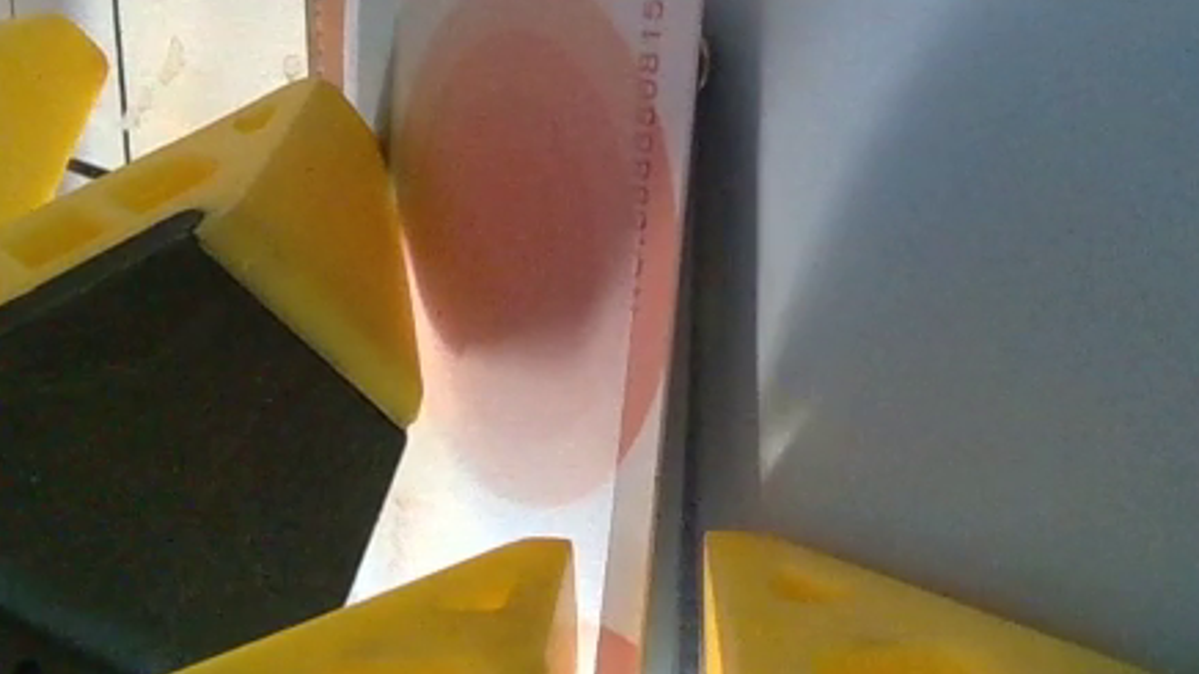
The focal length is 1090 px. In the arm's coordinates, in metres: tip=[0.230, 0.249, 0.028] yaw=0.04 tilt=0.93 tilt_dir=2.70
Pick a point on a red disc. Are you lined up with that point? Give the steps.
Red disc: at (532, 207)
Where the gripper would land if lowered straight down: (670, 577)
Gap right in the picture ≈ -0.020 m
Gap up in the picture ≈ 0.031 m
Picture right, in the arm's axes = (cos(yaw), sin(yaw)) = (cos(0.04), sin(0.04)) = (0.999, 0.040)
Picture up, in the arm's axes = (-sin(yaw), cos(yaw)) = (-0.040, 0.999)
Move = gap right × picture right + gap up × picture up = -0.020 × (0.999, 0.040) + 0.031 × (-0.040, 0.999) = (-0.021, 0.030) m
Goal = tip + move = (0.230, 0.249) + (-0.021, 0.030) = (0.209, 0.279) m
Distance to move = √((-0.021)² + 0.030²) = 0.037 m
Lined up (within 0.02 m)? 0.037 ≥ 0.02, so no
